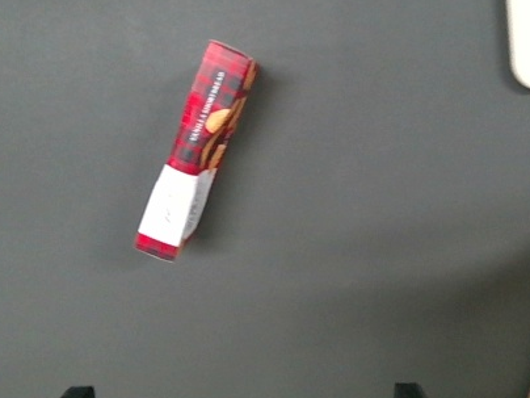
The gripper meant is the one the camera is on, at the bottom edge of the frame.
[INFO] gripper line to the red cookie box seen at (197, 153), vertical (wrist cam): Up by 66 mm
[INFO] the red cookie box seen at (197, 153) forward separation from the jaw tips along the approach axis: 320 mm
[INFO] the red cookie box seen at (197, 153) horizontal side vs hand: Left
